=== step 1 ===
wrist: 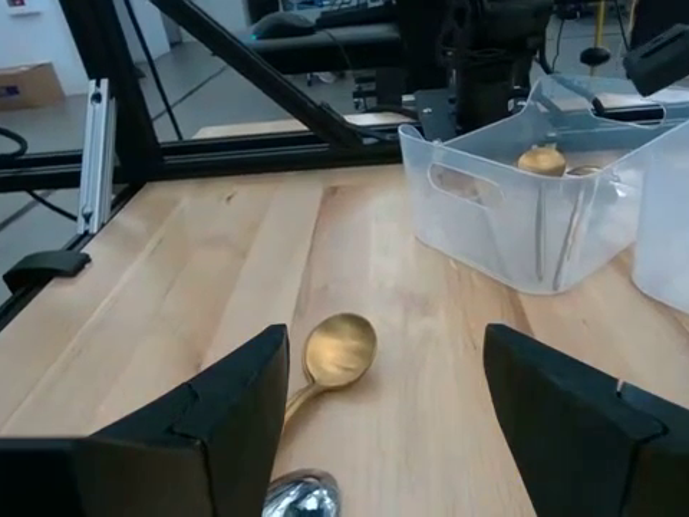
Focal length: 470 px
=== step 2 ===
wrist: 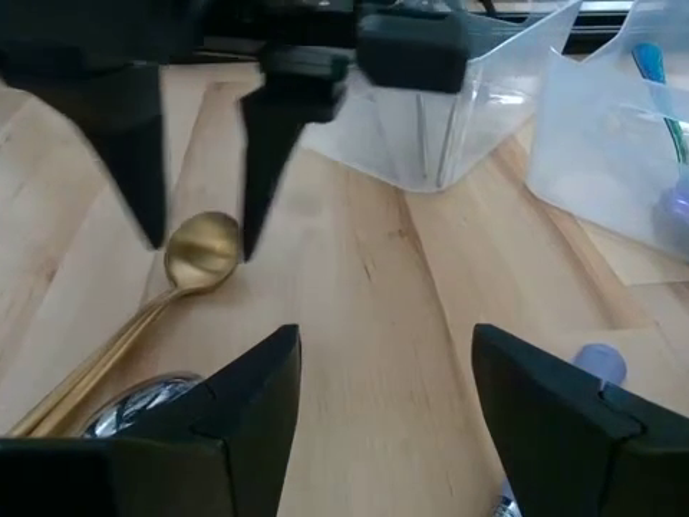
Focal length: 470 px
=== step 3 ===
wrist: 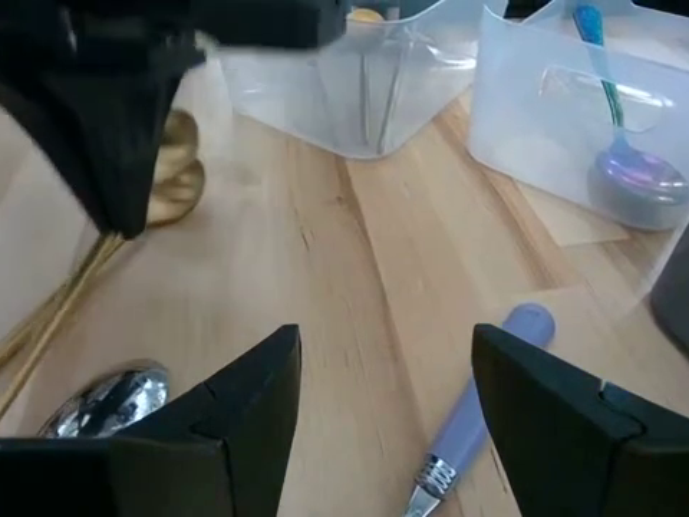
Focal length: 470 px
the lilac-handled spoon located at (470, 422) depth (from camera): 15.9 cm
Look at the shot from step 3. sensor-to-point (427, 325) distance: 19.5 cm
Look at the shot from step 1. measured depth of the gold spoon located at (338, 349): 23.2 cm
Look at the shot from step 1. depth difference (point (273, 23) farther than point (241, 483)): 79.1 cm
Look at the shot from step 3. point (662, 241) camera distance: 23.6 cm
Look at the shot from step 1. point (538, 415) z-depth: 8.2 cm
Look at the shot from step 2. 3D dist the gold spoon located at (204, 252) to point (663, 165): 21.8 cm
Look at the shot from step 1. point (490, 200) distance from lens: 26.5 cm
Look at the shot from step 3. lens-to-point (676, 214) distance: 23.1 cm
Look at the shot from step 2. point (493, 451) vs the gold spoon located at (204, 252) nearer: point (493, 451)
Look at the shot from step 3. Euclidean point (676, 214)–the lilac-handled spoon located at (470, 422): 16.4 cm
